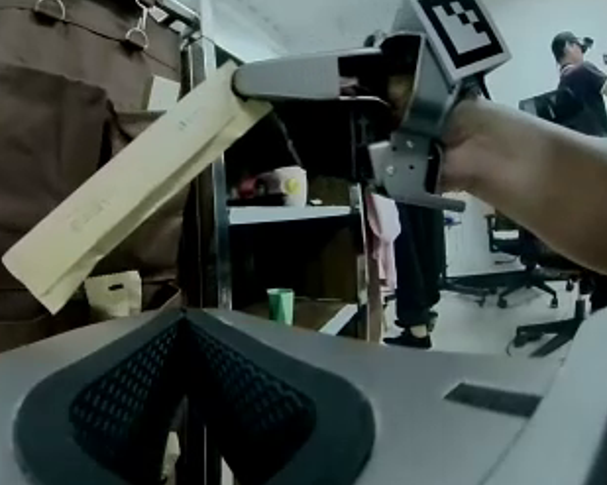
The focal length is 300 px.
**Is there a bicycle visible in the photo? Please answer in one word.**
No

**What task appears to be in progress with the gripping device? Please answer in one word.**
Grasping

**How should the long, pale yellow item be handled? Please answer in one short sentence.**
Grip it gently near one end so that it is not crushed or creased.

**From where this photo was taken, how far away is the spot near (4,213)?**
14.6 centimeters

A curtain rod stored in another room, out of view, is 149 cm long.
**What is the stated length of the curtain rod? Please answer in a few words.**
149 cm

